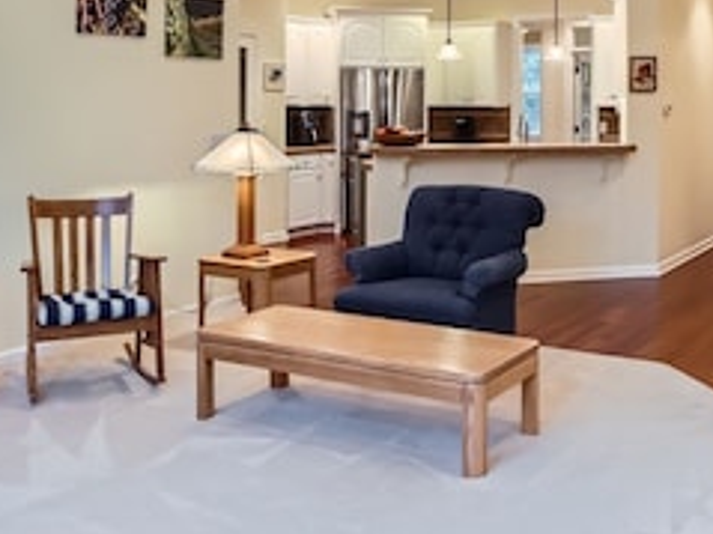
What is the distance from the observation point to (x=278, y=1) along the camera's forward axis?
9456 millimetres

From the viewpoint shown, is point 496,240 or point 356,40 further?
point 356,40

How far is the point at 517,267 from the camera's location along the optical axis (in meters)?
4.76

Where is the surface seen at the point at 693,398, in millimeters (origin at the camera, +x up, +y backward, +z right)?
(-594, -4445, 1559)

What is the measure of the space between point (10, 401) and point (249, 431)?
1.22 m

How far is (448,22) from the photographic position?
10.2 metres

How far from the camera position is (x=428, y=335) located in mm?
4149

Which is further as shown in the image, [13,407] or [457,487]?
[13,407]

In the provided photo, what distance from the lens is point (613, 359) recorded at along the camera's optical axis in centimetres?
514

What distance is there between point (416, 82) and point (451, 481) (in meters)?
7.45

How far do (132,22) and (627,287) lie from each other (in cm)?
389

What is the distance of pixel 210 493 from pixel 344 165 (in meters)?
6.91

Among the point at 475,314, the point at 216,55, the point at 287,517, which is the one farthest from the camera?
the point at 216,55

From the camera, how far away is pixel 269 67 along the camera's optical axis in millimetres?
9491

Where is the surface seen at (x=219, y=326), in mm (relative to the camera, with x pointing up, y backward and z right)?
(-235, -4308, -571)

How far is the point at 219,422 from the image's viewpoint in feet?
14.2

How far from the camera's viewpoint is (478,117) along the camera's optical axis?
8.78 metres

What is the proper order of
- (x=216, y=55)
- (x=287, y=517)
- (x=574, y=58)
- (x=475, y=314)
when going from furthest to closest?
(x=574, y=58), (x=216, y=55), (x=475, y=314), (x=287, y=517)

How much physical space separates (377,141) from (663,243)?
95.2 inches

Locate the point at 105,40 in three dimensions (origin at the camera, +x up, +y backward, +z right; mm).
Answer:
(1278, -5437, -1383)

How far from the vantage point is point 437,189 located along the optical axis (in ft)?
17.4

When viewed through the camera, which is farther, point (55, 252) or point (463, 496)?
point (55, 252)

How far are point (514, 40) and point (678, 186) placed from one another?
3333 millimetres
